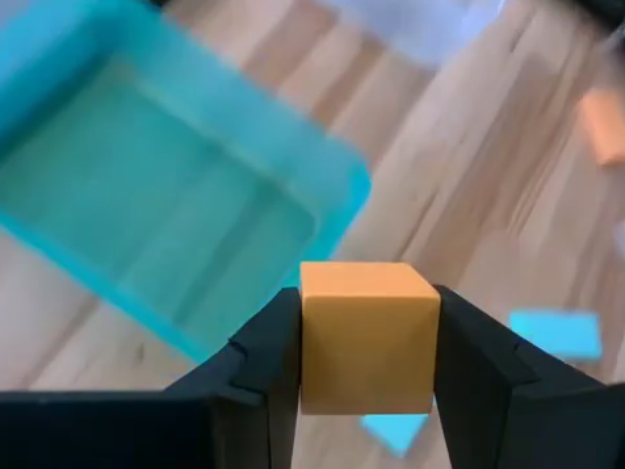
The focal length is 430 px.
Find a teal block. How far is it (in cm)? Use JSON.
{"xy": [563, 331], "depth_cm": 28.4}
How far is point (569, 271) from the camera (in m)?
0.32
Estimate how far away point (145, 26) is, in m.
0.23
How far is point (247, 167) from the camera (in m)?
0.27
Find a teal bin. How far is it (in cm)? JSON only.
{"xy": [108, 142], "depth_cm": 25.3}
